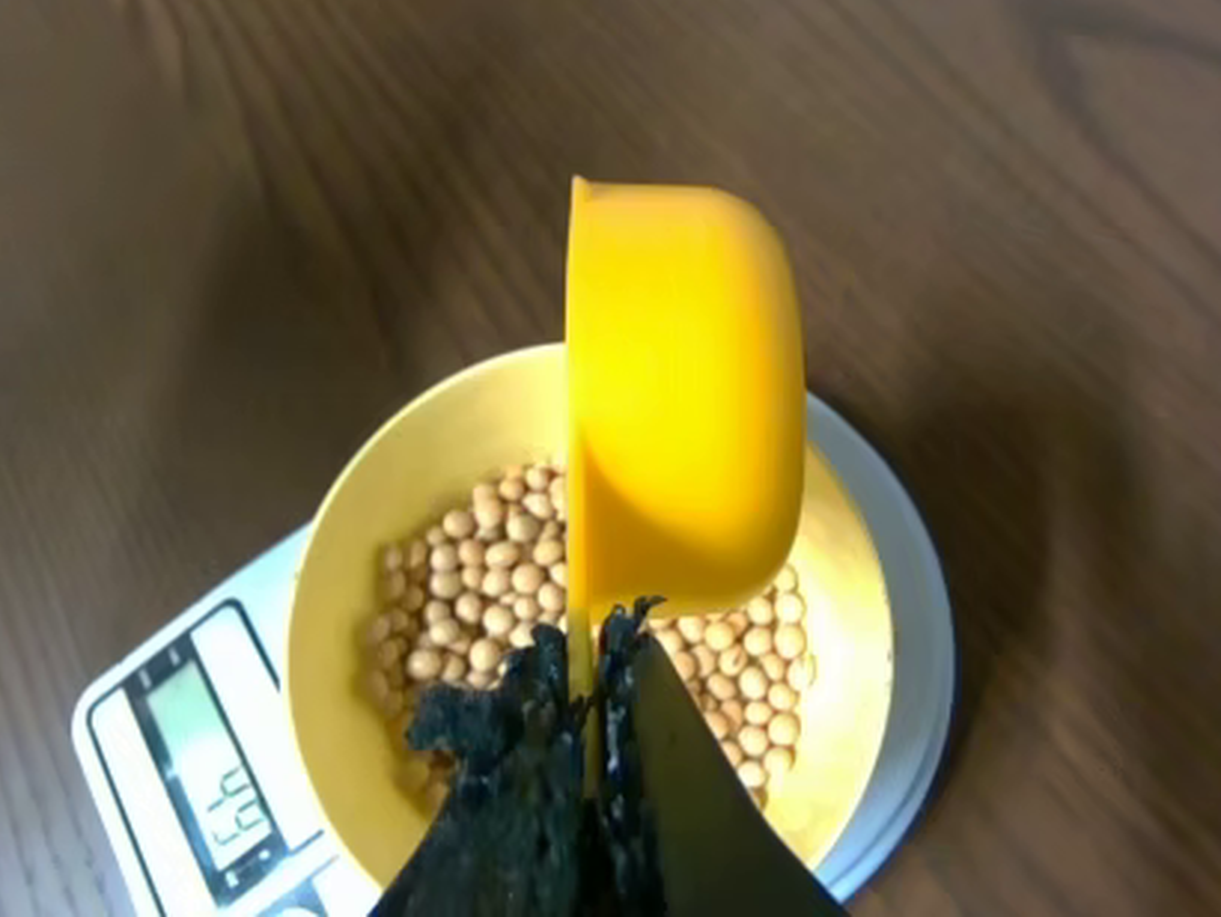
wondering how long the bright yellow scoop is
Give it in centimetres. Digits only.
5.6

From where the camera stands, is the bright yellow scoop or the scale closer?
bright yellow scoop

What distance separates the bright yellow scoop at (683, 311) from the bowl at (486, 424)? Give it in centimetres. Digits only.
11.2

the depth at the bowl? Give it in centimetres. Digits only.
22.4

